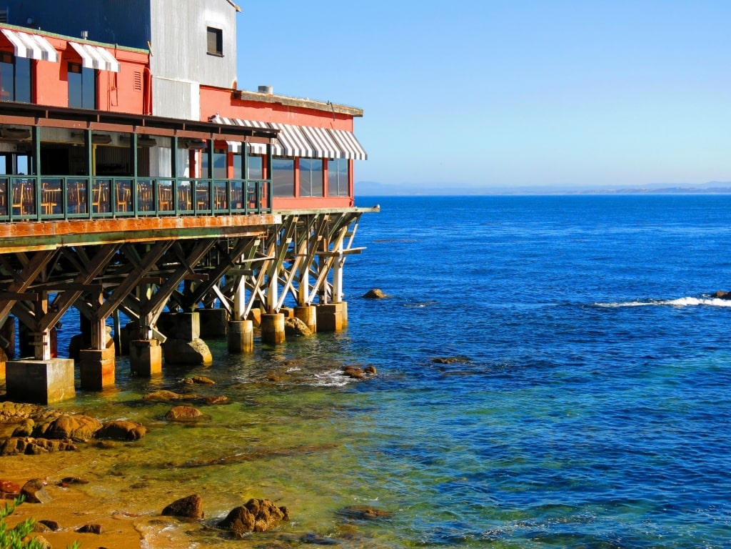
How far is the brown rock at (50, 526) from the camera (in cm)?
1668.8
